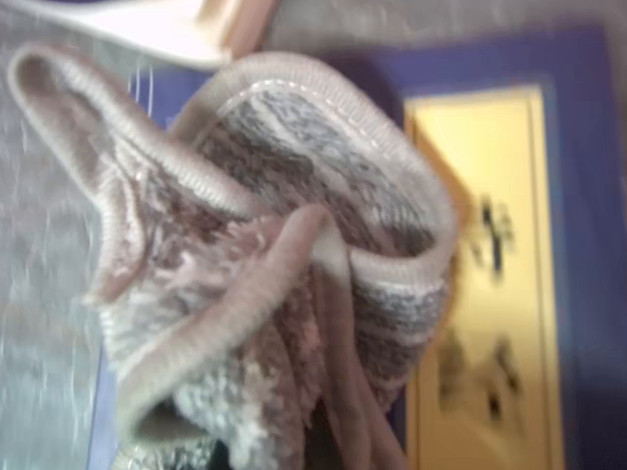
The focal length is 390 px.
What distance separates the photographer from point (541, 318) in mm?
97

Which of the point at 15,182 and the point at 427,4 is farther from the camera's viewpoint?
the point at 15,182

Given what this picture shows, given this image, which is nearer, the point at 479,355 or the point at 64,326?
the point at 479,355

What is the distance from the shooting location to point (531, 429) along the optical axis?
96 millimetres

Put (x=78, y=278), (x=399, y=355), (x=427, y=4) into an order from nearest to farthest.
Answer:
(x=399, y=355)
(x=427, y=4)
(x=78, y=278)

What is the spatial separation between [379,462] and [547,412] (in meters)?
0.04

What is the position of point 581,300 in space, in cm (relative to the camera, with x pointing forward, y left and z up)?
(9.5, -5.9, -1.3)

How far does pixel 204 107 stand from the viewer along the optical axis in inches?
3.56

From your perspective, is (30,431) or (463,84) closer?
(463,84)

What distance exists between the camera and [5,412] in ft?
0.46

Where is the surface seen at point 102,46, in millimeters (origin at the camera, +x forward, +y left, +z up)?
(143, 84, 70)

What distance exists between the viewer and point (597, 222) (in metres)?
0.10

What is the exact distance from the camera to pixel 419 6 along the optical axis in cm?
11.5

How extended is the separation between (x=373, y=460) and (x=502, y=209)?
60 millimetres

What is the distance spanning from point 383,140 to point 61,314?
0.12 meters

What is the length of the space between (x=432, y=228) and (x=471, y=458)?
0.05 metres

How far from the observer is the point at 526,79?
10.1cm

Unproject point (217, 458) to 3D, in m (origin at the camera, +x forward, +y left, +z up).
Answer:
(0.071, 0.017, -0.035)

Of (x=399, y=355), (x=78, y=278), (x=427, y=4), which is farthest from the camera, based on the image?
(x=78, y=278)

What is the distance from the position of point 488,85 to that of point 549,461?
0.08m

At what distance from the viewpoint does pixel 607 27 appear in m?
0.10

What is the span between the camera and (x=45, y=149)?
0.14 m
